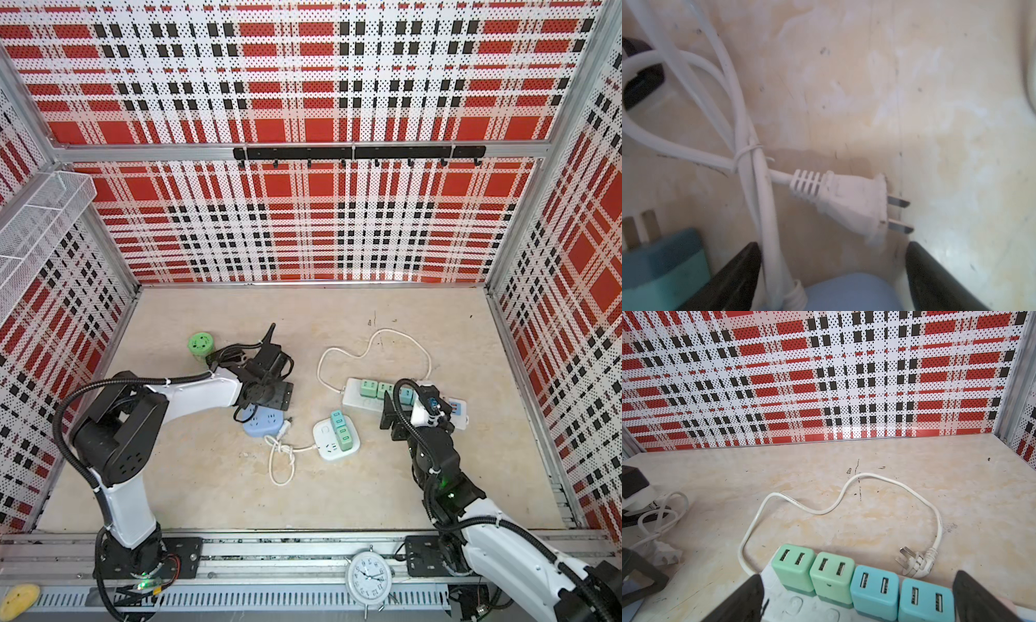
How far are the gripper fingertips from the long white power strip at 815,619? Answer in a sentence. It's 0.130 metres.
